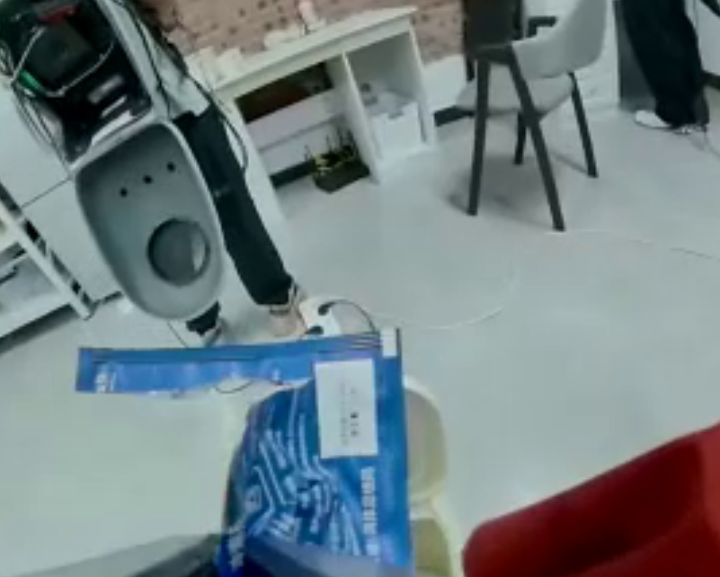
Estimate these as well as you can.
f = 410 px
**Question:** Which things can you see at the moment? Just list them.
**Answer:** Blue packet, red object, chair, white shelf unit, cables, people's legs

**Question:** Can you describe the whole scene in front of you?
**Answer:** A blue plastic packet with a white label is close to the camera, above a pale floor, with a red object at the lower right. Further back are a grey moulded piece with a round recess, a white shelf unit against a brick-patterned wall and a chair with dark legs. The legs of people in dark trousers are also visible.

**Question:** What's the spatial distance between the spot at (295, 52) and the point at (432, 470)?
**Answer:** About 1.70 m.

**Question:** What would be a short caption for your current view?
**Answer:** Blue packet held above a pale indoor floor

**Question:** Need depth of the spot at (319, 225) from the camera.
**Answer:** About 1.90 m.

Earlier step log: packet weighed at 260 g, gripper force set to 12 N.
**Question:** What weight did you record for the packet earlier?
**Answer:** I recorded the packet's weight as 260 g.

